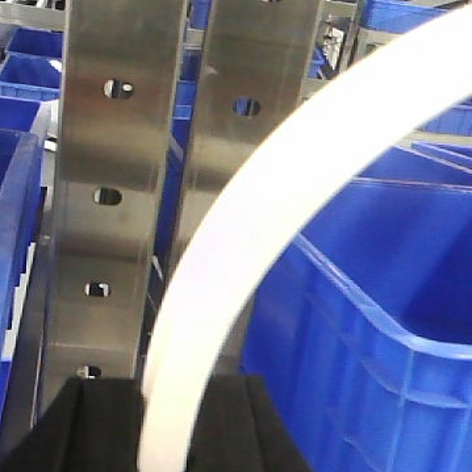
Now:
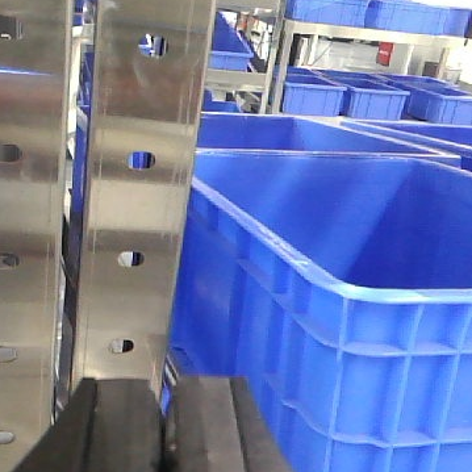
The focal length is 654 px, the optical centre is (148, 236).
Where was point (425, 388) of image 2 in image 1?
out of view
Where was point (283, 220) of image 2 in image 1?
[350, 248]
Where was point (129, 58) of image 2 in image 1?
[228, 126]
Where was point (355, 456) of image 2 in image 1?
out of view
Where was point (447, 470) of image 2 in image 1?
out of view
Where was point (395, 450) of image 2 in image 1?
out of view
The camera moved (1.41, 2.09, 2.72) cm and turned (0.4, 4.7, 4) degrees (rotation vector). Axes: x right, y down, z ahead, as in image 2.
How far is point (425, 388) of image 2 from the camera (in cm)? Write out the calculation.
In image 1: out of view, so can't triangulate
Depth by eye ≈ 32.0 cm
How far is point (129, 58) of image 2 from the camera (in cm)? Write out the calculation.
In image 1: (228, 126)
Lens distortion: small
With the camera's turn undone = (228, 126) rotated by (-0.4, -4.7, -4) degrees = (166, 128)
Parallax in y = 128 - 58 = 70 px
Pixels from centre = 128 - 236 = -108 px
Depth = (focal length × move down - pixels from centre × move ahead) / parallax = (654 × 2.09 - (-108) × 2.72) / 70 = (1366.86 - (-293.76)) / 70 = 1660.62 / 70 = 23.7 cm
